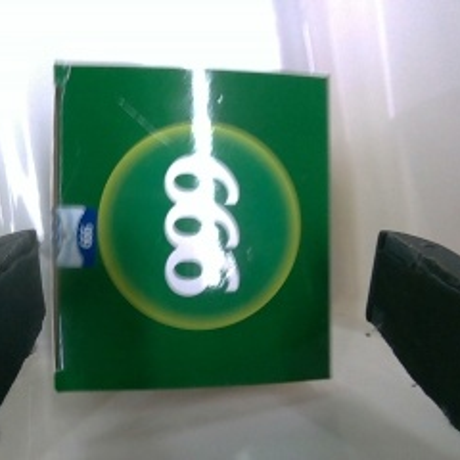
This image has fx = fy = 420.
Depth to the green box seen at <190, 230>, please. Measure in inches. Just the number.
4.4
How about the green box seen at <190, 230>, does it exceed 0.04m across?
Yes.
